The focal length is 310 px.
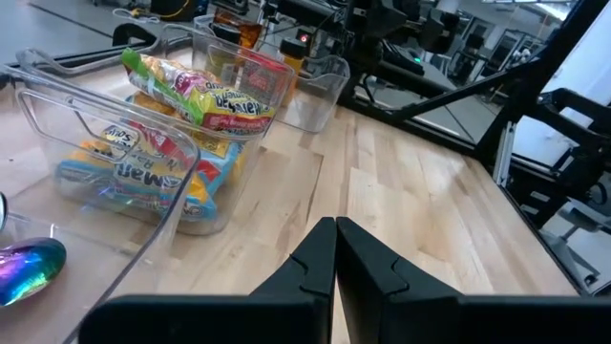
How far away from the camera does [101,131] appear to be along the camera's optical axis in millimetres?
232

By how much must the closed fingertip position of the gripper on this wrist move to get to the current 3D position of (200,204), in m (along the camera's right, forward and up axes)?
(-0.095, 0.133, -0.004)

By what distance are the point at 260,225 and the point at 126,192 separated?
0.118 m

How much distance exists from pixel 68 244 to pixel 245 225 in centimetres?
13.4

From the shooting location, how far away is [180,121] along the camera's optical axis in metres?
0.253

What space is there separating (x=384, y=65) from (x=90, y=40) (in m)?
2.994

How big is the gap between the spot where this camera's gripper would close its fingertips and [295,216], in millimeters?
223

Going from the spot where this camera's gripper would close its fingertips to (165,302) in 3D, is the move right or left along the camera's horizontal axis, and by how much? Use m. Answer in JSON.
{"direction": "left", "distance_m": 0.026}

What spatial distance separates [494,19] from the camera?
5045 millimetres

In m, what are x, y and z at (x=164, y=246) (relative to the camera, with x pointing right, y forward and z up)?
(-0.113, 0.242, -0.056)

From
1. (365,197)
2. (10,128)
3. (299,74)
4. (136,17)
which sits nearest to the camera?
(10,128)

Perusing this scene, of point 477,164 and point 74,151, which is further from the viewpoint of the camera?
point 477,164

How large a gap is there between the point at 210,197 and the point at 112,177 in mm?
75

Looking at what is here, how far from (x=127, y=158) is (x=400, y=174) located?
403mm

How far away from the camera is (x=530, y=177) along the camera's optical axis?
725 millimetres

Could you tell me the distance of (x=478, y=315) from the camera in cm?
3.5

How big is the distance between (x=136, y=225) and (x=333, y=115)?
46.7 centimetres

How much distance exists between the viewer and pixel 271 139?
457mm

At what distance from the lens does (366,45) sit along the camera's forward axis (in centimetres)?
63.3

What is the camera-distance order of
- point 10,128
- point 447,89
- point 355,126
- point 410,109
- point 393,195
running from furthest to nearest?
point 447,89 > point 410,109 > point 355,126 > point 393,195 > point 10,128

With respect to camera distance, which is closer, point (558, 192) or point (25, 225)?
point (25, 225)

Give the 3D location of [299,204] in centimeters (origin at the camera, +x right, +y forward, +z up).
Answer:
(-1.0, 34.8, -3.4)

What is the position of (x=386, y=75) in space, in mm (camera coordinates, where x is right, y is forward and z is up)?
(285, 1127, 361)

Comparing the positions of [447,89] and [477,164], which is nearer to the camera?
[477,164]

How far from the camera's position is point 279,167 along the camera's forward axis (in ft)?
1.312

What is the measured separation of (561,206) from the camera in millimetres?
740

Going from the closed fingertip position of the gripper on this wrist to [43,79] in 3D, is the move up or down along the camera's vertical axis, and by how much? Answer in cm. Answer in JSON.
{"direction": "up", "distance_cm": 7.8}
